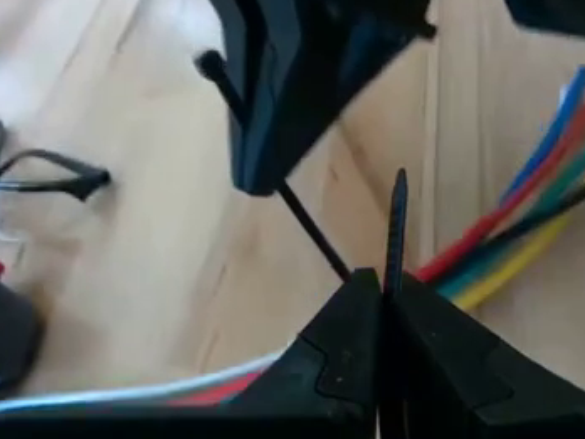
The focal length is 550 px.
**Question:** Is pixel [12, 301] nearer to the camera than pixel [242, 174], or the other way round? Reply in plain English.
**Answer:** In the comparison between pixel [242, 174] and pixel [12, 301], the closer to the camera is pixel [242, 174].

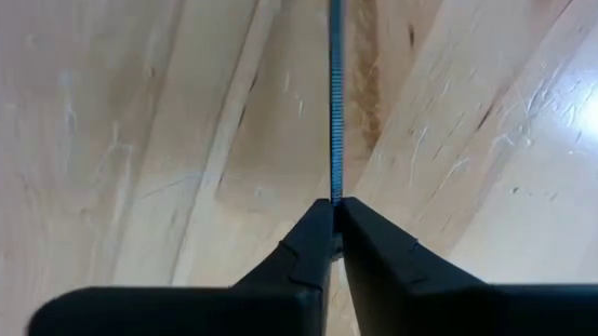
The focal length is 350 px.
**Question:** Is pixel [361, 176] nearer to the camera than pixel [32, 28], or the other way round? Reply in plain English.
**Answer:** In the comparison between pixel [32, 28] and pixel [361, 176], the closer to the camera is pixel [32, 28].

